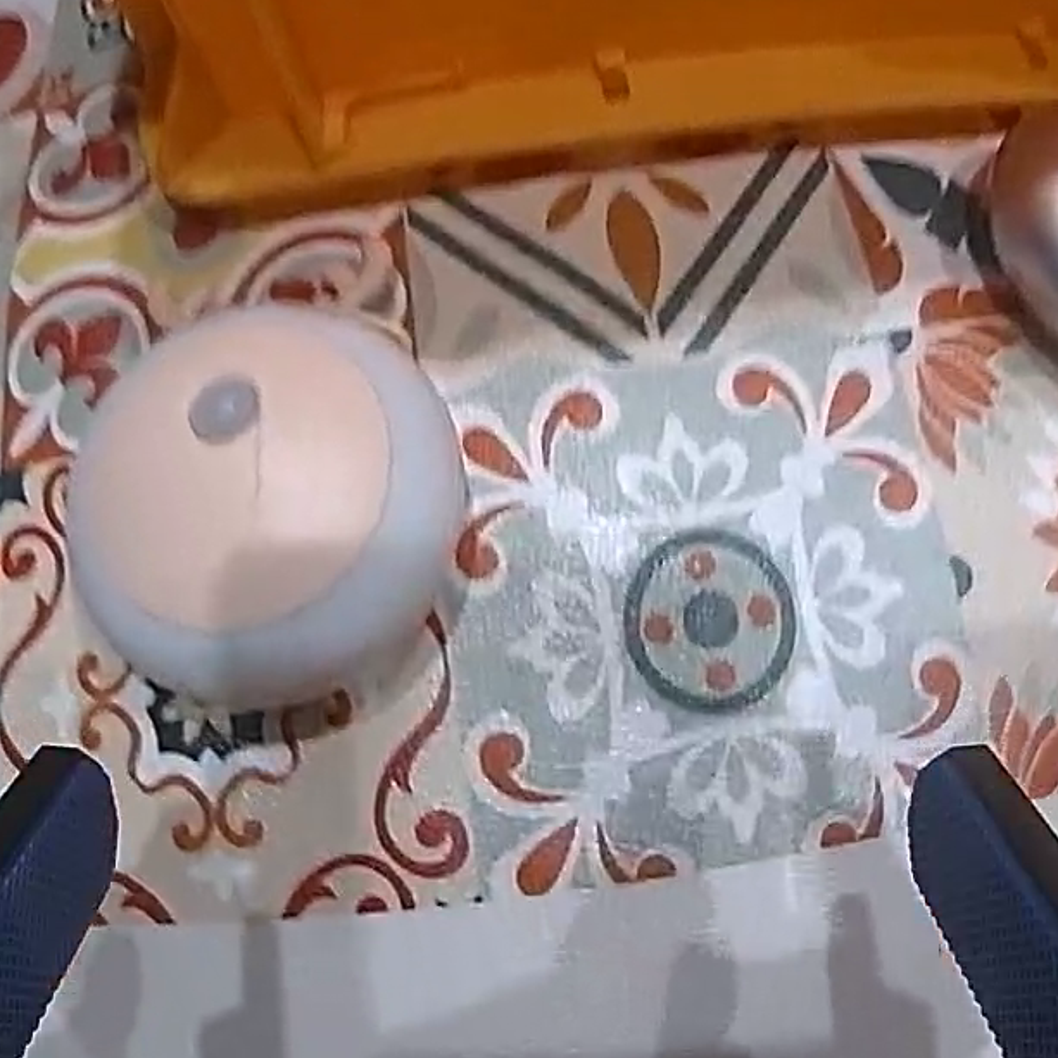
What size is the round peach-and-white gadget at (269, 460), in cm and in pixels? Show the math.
Actual span ≈ 6.9 cm
Edge pixels: (245, 714), (285, 307)
Span in the image = sqrt((285 - 245)^2 + (714 - 307)^2) = 409 px
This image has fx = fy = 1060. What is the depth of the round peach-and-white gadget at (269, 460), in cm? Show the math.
Depth = focal length * actual span / span in the image = 1060 * 6.9 / 409 = 17.9 cm
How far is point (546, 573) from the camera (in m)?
0.19
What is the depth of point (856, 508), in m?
0.19
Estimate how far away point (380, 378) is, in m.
0.17
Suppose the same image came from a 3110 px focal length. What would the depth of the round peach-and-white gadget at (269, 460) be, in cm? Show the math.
Depth = focal length * actual span / span in the image = 3110 * 6.9 / 409 = 52.5 cm
